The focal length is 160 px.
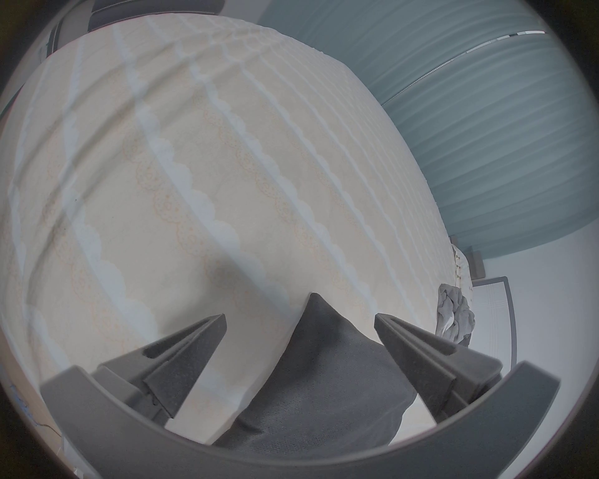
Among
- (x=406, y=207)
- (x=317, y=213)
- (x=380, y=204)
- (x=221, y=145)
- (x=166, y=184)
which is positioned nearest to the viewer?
(x=166, y=184)

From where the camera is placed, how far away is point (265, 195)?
13.6 centimetres

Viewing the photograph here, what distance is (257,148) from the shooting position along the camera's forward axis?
14.2 centimetres

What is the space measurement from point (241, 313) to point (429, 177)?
5.180 ft

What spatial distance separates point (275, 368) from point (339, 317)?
0.241 feet

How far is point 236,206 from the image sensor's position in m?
0.119

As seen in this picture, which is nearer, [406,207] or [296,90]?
[296,90]

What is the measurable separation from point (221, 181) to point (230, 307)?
93mm

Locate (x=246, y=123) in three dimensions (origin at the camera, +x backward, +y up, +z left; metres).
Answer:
(-0.140, 0.119, 0.054)

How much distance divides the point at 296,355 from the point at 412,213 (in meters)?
0.449

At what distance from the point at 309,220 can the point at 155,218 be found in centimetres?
12.7

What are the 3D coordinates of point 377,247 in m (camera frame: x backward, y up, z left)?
(-0.221, -0.011, -0.114)

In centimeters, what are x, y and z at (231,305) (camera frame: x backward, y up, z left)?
(-10.0, -4.5, 4.5)

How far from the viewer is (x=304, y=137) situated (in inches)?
7.37

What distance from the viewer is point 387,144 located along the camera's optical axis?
0.438 m

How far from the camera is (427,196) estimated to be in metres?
0.662

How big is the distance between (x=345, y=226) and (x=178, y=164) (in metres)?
0.177

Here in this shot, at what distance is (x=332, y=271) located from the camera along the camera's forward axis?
6.25 inches

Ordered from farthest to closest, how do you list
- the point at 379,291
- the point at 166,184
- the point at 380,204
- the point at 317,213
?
1. the point at 380,204
2. the point at 379,291
3. the point at 317,213
4. the point at 166,184

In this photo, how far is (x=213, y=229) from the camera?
10.5 centimetres

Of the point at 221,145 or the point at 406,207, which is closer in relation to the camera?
the point at 221,145

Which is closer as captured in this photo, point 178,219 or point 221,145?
point 178,219

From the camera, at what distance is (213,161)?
0.374 ft
